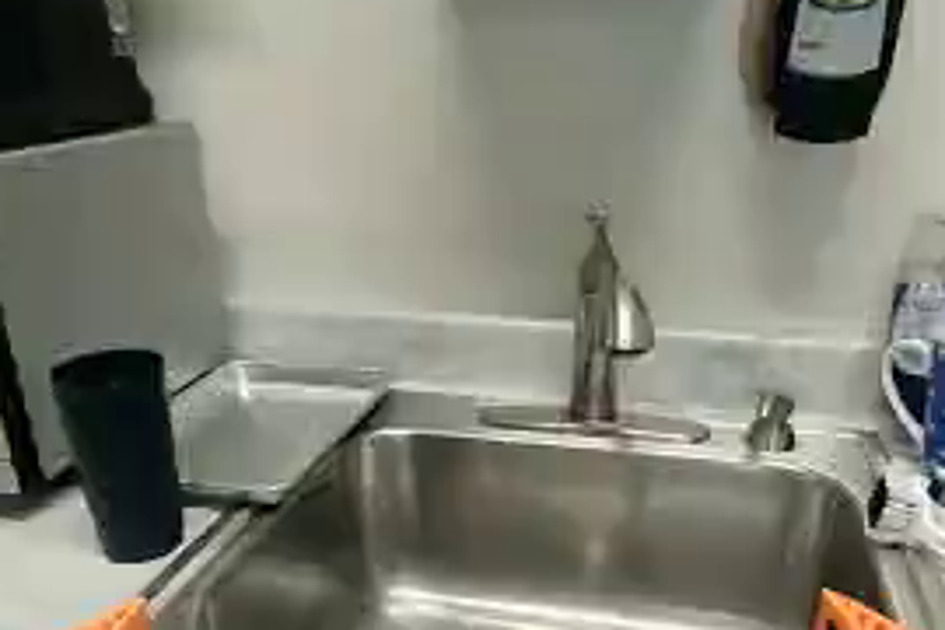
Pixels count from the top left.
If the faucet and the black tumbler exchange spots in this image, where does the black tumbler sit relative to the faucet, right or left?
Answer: right
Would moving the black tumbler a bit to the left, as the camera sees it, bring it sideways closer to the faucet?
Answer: no
